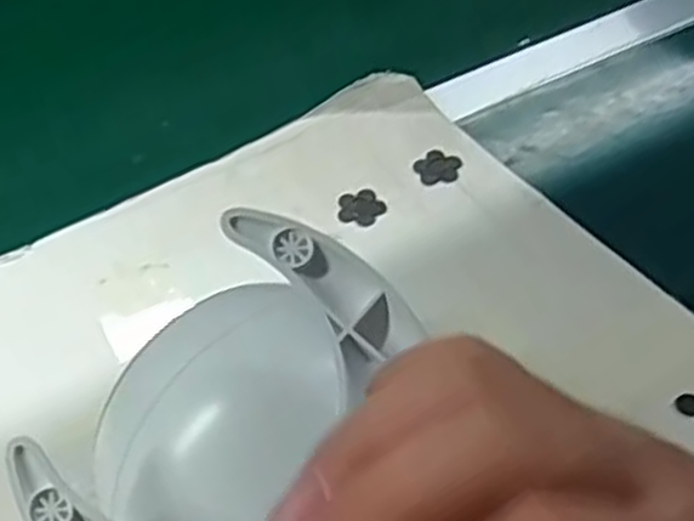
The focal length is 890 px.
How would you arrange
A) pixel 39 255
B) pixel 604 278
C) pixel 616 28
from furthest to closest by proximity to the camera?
pixel 616 28 > pixel 39 255 > pixel 604 278

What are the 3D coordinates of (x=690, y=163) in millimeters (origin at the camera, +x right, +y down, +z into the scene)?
(184, -52, 485)

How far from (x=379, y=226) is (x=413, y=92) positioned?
0.10m

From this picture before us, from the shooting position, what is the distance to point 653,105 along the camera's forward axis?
53.6cm

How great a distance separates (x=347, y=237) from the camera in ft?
1.58

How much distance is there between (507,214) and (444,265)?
45 millimetres

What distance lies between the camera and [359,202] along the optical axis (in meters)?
0.49

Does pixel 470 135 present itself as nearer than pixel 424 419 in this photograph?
No

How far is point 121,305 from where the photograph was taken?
45.2 centimetres

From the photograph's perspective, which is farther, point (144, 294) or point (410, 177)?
point (410, 177)

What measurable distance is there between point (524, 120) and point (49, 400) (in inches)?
12.36

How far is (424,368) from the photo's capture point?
0.17 m

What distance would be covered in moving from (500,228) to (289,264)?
23.9 cm

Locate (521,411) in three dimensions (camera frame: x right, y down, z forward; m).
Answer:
(0.029, 0.025, 0.150)

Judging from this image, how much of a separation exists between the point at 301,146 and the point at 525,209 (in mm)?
138

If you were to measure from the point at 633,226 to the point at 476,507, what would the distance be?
346 mm

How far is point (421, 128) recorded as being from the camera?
0.53 metres

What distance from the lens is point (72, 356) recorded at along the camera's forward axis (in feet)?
1.43

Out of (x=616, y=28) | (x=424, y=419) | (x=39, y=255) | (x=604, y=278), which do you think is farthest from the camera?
(x=616, y=28)

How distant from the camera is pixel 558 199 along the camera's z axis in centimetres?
48.0

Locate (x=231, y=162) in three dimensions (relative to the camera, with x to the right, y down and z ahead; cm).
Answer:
(-6.9, -5.8, 52.7)

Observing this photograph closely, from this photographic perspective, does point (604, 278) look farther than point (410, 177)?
No

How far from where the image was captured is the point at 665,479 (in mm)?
154
